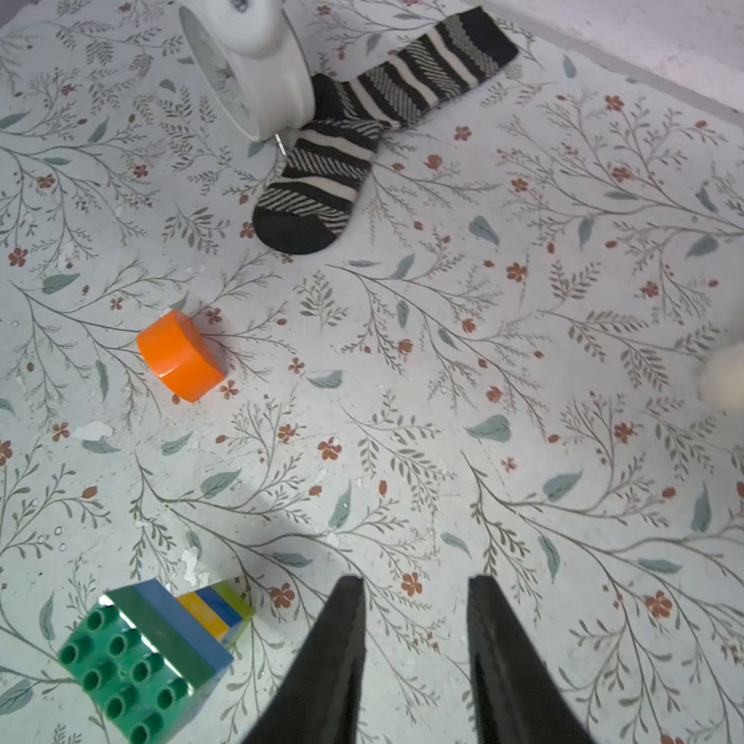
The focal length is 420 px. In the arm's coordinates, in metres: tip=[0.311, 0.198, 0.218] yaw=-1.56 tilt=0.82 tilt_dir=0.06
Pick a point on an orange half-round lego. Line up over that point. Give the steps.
Orange half-round lego: pixel (181, 363)
Where the gripper would land: (432, 552)
Error right in the image: about -0.182 m
Error up in the image: about 0.119 m
Image right, in the arm's axes = (cos(yaw), sin(yaw)) = (cos(-1.56), sin(-1.56)) = (0.011, -1.000)
Image up, in the arm's axes = (-sin(yaw), cos(yaw)) = (1.000, 0.011)
Move = error right * image right + error up * image up = -0.182 * (0.011, -1.000) + 0.119 * (1.000, 0.011) = (0.117, 0.183) m
New position = tip + move = (0.311, 0.198) + (0.117, 0.183) = (0.428, 0.381) m
Distance to move = sqrt(0.117^2 + 0.183^2) = 0.217 m
Lined up to begin with (within 0.02 m)? 0.217 >= 0.02, so no
